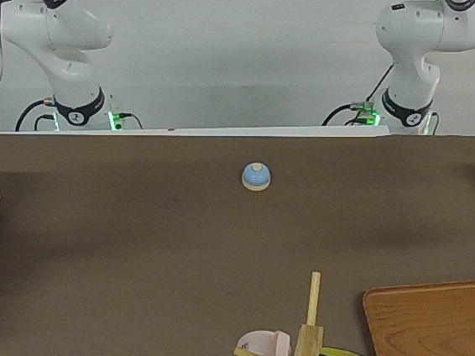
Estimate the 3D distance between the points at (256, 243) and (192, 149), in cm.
30.5
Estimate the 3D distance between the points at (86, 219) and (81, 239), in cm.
5.2
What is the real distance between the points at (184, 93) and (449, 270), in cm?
123.9
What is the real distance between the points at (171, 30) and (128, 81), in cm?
26.4
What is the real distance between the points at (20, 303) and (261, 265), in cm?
46.5
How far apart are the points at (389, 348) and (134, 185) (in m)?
0.633
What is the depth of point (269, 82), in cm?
188.9
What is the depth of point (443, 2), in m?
1.106
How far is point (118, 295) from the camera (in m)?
0.989
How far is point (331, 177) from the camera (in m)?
1.173
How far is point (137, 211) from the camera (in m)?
1.106
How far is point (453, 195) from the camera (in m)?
1.145
